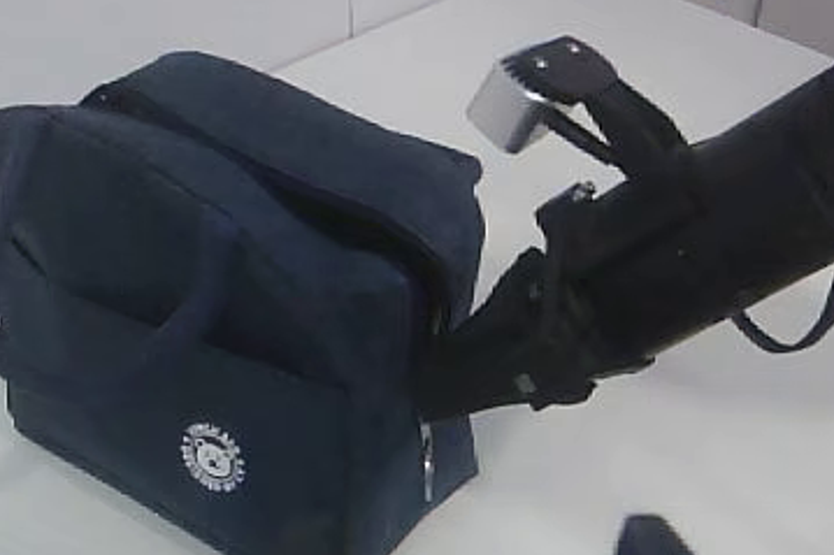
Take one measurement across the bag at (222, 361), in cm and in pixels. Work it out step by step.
Physical span ≈ 21.8 cm
Opposite edges: (217, 547), (232, 64)
Apparent span = √((232 − 217)² + (547 − 64)²) = 483 px
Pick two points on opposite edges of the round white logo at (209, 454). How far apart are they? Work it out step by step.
Physical span ≈ 3.2 cm
Opposite edges: (186, 431), (239, 484)
Apparent span = √((239 − 186)² + (484 − 431)²) = 75 px
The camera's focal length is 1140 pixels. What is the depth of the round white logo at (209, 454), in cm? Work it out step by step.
Distance = focal length × physical span ÷ apparent span = 1140 × 3.2 ÷ 75 = 48.6 cm
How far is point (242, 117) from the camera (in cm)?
48.2
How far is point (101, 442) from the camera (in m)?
0.530
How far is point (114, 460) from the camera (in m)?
0.533
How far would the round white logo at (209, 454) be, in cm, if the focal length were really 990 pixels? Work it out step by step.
Distance = focal length × physical span ÷ apparent span = 990 × 3.2 ÷ 75 = 42.2 cm
